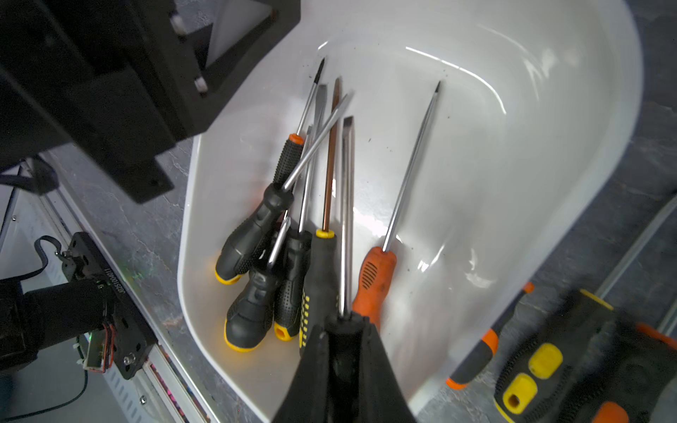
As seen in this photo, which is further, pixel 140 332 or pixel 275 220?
pixel 140 332

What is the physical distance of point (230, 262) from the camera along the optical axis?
16.8 centimetres

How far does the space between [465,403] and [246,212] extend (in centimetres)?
20.0

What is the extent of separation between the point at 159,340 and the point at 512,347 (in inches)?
14.16

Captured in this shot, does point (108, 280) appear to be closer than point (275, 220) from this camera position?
No

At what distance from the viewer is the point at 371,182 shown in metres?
0.16

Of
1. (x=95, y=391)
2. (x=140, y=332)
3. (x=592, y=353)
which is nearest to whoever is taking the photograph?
(x=592, y=353)

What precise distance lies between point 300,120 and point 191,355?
268mm

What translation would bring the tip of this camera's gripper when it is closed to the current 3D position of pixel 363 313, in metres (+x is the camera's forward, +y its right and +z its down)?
(0.060, 0.015, 0.014)

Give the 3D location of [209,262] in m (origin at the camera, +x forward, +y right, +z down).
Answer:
(0.168, -0.092, 0.037)

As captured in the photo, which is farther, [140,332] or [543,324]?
[140,332]

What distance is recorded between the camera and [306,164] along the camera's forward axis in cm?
16.7

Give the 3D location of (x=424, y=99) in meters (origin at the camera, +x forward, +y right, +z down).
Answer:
(0.147, 0.053, -0.062)

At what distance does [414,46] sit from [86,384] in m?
0.55

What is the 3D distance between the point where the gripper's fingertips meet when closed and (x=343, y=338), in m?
0.02

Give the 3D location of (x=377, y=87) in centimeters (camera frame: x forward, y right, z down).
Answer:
(15.6, 2.5, -7.3)

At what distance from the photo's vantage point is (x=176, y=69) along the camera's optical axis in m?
0.08

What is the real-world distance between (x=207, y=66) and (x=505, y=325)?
0.22m

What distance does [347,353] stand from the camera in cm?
7.6

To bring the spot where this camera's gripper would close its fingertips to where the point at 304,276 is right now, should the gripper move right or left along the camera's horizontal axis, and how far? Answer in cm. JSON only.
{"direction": "left", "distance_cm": 2.6}

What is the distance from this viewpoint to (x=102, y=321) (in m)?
0.30

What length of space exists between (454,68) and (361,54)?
0.06 metres

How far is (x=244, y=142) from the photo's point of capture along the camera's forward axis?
0.518 ft

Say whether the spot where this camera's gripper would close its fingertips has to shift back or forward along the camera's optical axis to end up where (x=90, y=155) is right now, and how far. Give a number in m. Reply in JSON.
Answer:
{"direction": "back", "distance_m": 0.027}

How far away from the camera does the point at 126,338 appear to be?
0.29 m

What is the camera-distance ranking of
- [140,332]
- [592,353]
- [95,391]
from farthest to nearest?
[95,391] → [140,332] → [592,353]

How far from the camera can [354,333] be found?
7.9cm
